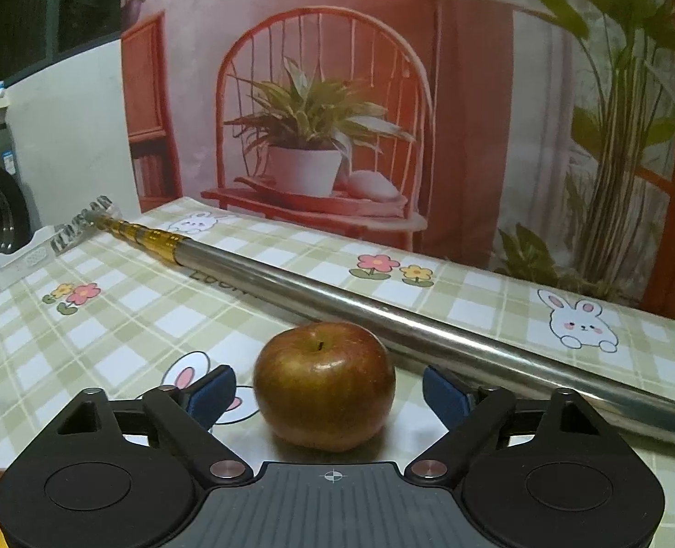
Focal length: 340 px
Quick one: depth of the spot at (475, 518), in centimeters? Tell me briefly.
4.0 cm from the camera.
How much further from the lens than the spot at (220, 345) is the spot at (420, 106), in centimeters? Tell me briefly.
About 22.2 cm further away.
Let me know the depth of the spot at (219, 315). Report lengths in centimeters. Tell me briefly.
Maybe 25.7 cm.
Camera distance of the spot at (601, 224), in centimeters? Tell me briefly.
It's 39.7 cm away.
